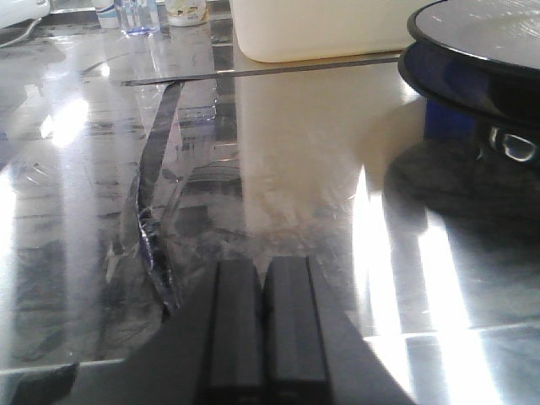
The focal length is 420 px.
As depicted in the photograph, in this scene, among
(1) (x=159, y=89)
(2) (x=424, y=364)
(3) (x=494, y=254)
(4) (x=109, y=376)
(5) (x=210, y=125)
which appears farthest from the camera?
(1) (x=159, y=89)

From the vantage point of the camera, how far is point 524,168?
0.25 m

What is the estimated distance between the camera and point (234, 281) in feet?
0.31

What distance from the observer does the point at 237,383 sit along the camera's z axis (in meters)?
0.07

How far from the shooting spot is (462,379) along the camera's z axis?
0.488ft

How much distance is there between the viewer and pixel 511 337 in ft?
0.53

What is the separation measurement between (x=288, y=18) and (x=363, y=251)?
0.28m

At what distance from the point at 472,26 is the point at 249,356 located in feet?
0.99

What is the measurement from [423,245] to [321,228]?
5.1 centimetres

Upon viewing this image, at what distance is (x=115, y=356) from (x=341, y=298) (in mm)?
95

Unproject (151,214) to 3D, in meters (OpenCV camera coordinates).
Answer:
(-0.064, 0.017, 0.238)

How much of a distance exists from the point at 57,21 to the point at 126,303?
610mm

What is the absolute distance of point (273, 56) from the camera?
434 mm

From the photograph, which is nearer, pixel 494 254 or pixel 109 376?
pixel 109 376

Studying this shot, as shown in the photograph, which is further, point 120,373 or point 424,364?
point 424,364

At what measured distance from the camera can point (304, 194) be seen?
246 millimetres

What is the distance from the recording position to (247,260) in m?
0.20

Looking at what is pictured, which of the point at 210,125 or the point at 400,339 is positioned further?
the point at 210,125

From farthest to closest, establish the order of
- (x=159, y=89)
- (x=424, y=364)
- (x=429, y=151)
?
(x=159, y=89) → (x=429, y=151) → (x=424, y=364)

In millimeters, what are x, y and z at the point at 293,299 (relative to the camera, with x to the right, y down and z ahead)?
(7, 24, 87)

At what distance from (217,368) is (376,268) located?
0.14m

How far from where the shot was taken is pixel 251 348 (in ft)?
0.24

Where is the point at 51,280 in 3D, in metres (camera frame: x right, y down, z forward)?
(-0.101, 0.046, 0.199)
